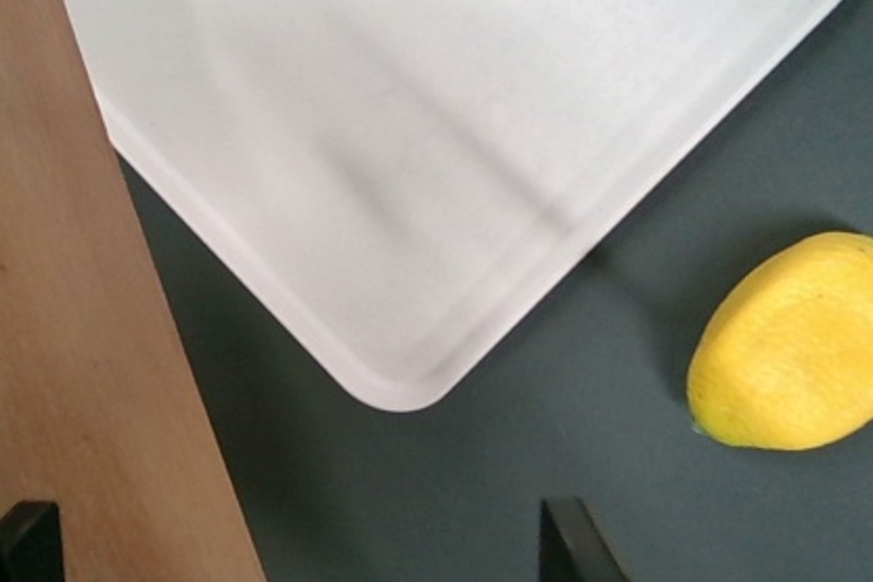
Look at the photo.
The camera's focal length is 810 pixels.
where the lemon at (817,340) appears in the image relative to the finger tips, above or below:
Above.
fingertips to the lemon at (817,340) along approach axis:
10.2 centimetres.
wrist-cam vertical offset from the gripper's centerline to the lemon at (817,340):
0.7 centimetres up.
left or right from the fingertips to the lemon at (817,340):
Right.
